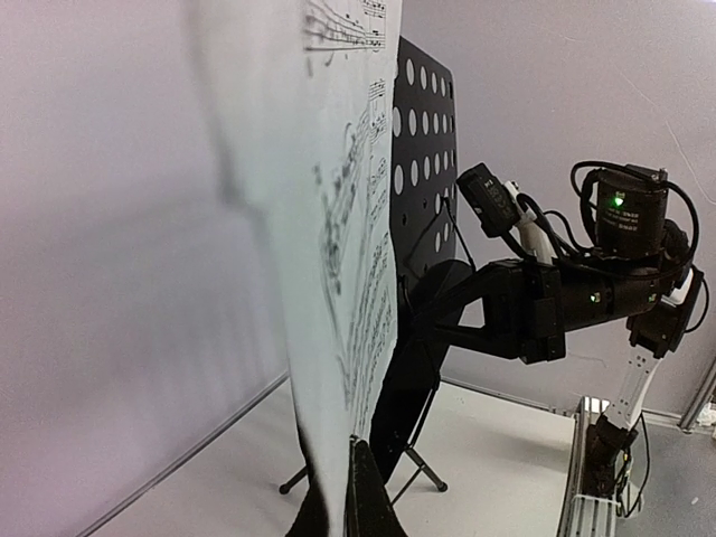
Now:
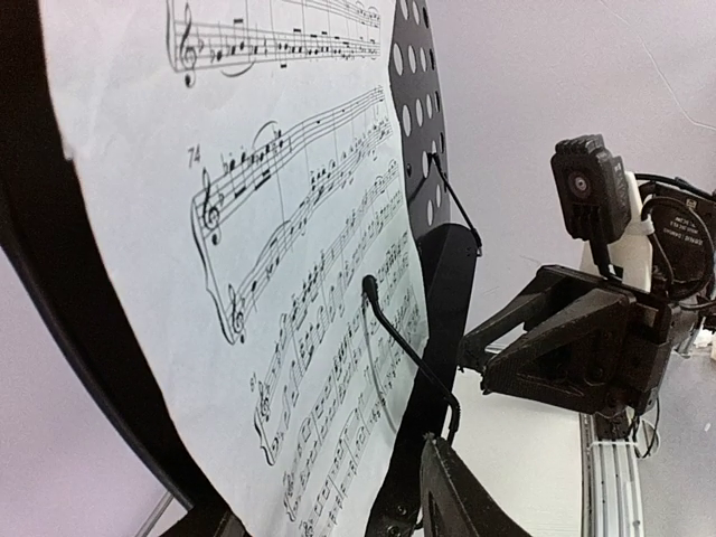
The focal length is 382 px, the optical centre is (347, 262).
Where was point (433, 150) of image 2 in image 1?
[445, 194]
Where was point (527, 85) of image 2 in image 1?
[558, 155]
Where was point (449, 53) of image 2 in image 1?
[493, 120]
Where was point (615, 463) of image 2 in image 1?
[594, 518]
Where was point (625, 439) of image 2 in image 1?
[609, 497]
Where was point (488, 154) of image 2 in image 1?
hidden
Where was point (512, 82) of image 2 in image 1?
[546, 151]
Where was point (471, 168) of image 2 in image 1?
hidden
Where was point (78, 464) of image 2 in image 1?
[105, 410]
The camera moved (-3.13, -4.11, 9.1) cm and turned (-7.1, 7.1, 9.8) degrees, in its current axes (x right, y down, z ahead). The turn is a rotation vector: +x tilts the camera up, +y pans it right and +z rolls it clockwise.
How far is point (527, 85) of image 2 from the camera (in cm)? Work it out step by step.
Same point in image 1: (558, 155)
Lens distortion: too large to triangulate
Depth by eye ≈ 57.3 cm
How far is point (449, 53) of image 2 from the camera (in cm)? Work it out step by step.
Same point in image 1: (493, 120)
Lens distortion: too large to triangulate
Depth by eye ≈ 59.2 cm
